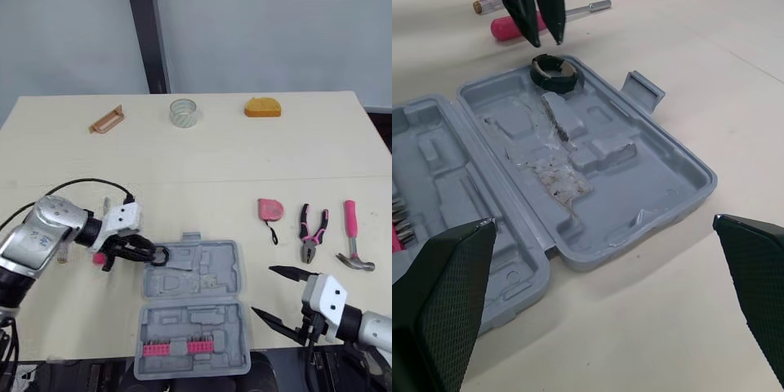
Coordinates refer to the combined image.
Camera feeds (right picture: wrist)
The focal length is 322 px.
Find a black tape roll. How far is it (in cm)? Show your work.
Pixel: (554, 82)
Opposite edges: (530, 67), (578, 81)
Apparent size = √((578 - 530)² + (81 - 67)²) = 50 px
Real size ≈ 4.4 cm
Depth = focal length × real size / apparent size = 322 × 4.4 / 50 = 28.3 cm
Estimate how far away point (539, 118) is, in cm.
28.4
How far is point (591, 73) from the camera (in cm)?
30.0
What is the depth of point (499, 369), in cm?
16.8
